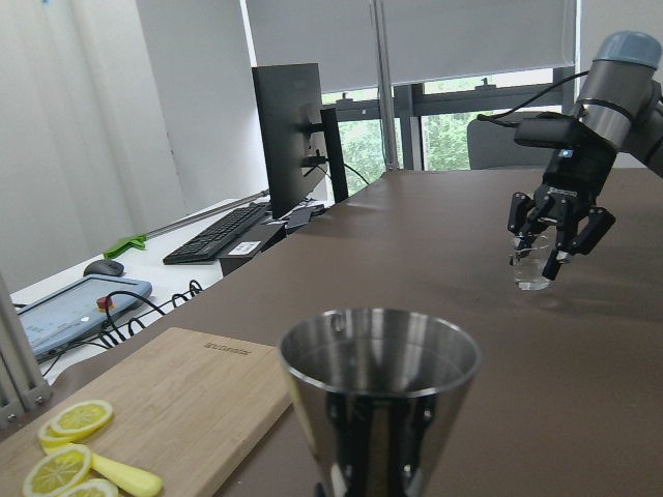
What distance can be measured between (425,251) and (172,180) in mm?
1915

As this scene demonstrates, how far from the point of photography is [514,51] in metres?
2.306

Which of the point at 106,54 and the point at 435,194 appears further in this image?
the point at 106,54

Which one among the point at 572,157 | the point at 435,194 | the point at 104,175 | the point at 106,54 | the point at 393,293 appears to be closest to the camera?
the point at 572,157

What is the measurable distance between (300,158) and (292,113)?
0.370ft

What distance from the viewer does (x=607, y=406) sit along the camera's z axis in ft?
1.473

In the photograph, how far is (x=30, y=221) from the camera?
2458 millimetres

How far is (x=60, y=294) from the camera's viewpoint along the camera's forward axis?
1.083 m

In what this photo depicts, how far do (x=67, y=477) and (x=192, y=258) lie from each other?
2.789 feet

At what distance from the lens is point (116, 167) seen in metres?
2.599

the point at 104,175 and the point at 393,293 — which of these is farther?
the point at 104,175

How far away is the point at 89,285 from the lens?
111.8 cm

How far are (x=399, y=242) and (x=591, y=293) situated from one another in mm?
358

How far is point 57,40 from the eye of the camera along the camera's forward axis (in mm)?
2372

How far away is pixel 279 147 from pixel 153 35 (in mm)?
1633

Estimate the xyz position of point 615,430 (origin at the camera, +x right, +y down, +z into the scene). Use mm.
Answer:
(249, 157, 421)

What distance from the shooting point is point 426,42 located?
2460 millimetres

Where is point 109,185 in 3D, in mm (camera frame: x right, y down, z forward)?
(-1200, -353, 2595)

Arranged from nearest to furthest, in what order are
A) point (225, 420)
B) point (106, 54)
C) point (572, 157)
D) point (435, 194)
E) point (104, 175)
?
1. point (225, 420)
2. point (572, 157)
3. point (435, 194)
4. point (106, 54)
5. point (104, 175)

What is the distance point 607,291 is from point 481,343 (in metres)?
0.218

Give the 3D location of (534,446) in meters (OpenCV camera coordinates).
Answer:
(0.175, 0.169, 0.416)

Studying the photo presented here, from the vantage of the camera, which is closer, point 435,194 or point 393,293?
point 393,293

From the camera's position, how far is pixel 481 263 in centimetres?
78.6
